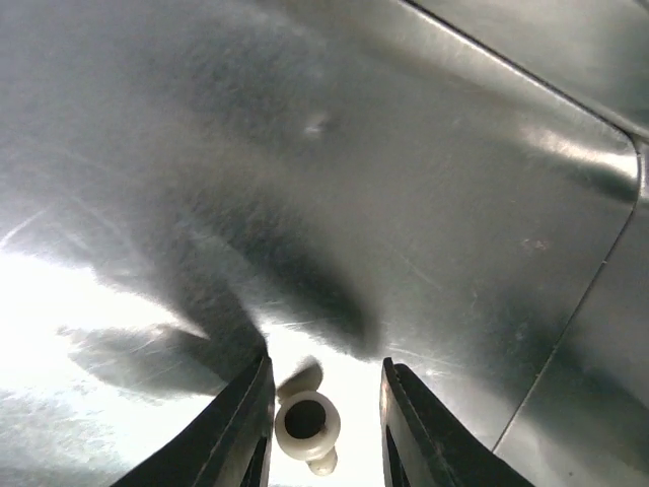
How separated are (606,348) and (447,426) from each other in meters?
0.07

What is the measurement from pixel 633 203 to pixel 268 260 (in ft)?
0.34

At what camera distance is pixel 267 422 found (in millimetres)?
86

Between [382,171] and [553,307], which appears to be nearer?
[382,171]

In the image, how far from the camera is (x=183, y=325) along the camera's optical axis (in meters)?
0.09

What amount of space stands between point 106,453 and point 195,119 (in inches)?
3.16

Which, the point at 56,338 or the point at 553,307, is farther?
the point at 553,307

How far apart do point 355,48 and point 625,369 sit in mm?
102

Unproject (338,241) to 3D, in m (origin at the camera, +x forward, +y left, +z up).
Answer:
(0.091, -0.003, 0.001)

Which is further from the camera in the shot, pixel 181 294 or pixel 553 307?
pixel 553 307

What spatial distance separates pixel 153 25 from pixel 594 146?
0.10 m

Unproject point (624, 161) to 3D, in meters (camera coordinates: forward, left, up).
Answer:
(0.105, -0.079, 0.023)

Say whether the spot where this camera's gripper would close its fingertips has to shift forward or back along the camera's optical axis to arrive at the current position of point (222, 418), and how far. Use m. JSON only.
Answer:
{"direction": "back", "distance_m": 0.032}

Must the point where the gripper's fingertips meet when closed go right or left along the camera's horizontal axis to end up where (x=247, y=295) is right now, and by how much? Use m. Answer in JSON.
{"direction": "left", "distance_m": 0.018}

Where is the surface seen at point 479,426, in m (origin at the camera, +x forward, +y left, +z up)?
(0.125, -0.048, -0.057)

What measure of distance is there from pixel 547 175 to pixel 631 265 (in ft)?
0.12

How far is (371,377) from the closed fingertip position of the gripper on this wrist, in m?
0.02

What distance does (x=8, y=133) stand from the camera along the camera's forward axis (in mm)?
68

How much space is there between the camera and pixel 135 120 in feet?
0.24

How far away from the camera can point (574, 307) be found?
0.12 m

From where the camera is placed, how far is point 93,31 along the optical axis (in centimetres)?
6.6

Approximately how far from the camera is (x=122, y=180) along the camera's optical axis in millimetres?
75

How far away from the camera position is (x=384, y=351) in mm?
105

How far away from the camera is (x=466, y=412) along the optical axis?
12.1 centimetres

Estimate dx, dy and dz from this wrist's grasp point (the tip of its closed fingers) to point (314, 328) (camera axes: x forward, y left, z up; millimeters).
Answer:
(1, 3, 13)
